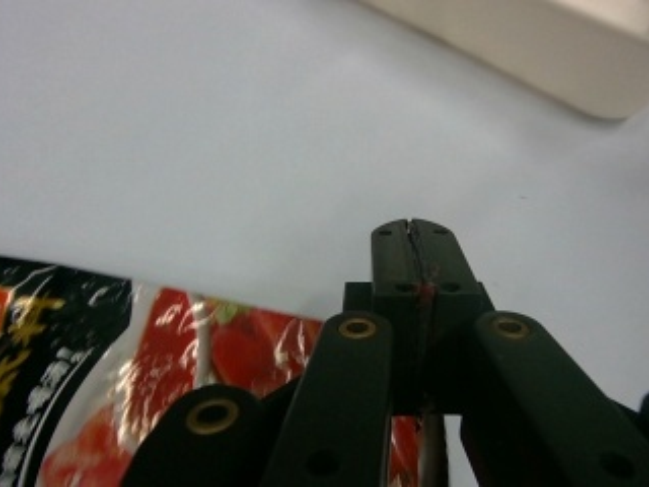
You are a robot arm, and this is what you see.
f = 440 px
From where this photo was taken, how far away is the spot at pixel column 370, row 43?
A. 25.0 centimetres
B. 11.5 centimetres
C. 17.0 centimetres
A
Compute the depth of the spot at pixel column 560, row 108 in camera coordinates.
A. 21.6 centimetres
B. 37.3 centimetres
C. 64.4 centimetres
A
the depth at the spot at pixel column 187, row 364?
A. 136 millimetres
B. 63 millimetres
A
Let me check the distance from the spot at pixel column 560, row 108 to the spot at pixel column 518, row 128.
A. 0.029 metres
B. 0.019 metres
A
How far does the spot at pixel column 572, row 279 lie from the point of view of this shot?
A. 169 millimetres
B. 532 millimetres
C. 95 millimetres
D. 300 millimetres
A
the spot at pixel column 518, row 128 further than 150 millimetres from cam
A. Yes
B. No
A
